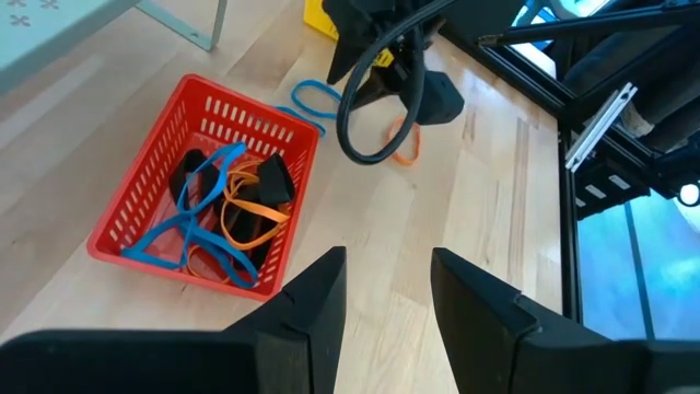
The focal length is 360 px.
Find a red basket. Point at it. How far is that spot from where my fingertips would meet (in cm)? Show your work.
Where the fingertips would meet: pixel (386, 263), depth ≈ 11.0 cm
Red basket: pixel (210, 118), depth ≈ 30.2 cm
Ahead = object depth - fingertip depth = 30.2 - 11.0 = 19.2 cm
Right of the fingertips ≈ -13.2 cm
Down from the fingertips ≈ -9.0 cm
Total distance = √(ahead² + right² + down²) = √(19.2² + (-13.2)² + (-9.0)²) = 25.0 cm
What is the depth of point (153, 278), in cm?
25.6
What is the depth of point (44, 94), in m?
0.275
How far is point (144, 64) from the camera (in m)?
0.324
